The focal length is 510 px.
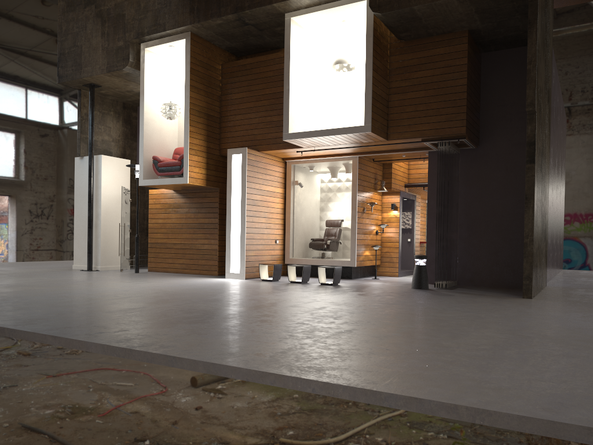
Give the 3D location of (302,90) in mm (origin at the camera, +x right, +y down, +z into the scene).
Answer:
(134, -3479, 11337)

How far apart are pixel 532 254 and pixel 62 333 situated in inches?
294

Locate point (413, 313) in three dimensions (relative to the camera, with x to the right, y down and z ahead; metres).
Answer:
(1.54, 0.86, 6.75)

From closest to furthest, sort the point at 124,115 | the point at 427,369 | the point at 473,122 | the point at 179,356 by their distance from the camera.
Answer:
the point at 427,369
the point at 179,356
the point at 473,122
the point at 124,115

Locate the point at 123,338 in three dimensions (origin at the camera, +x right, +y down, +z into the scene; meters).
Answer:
(-1.60, 0.83, 4.76)

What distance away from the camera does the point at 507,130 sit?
1090cm

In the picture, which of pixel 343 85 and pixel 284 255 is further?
pixel 284 255

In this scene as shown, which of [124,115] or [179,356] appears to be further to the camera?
[124,115]

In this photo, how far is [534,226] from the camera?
29.4 ft

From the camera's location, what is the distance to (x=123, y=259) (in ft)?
46.1

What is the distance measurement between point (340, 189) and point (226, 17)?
549cm

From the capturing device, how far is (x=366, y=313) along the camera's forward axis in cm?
672

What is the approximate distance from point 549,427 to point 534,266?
6935 mm

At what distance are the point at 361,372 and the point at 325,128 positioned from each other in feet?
31.1

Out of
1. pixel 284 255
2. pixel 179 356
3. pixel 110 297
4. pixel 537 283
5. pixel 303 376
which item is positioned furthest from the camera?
pixel 284 255

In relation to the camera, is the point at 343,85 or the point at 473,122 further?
the point at 343,85

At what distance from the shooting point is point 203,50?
1234 cm

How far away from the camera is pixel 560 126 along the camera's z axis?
53.3 feet

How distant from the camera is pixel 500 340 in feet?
16.3

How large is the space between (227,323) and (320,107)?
772cm

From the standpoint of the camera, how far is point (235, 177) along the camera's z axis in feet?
39.8

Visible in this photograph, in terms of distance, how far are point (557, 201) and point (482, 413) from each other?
14868 millimetres

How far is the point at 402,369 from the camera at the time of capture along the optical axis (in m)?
3.76
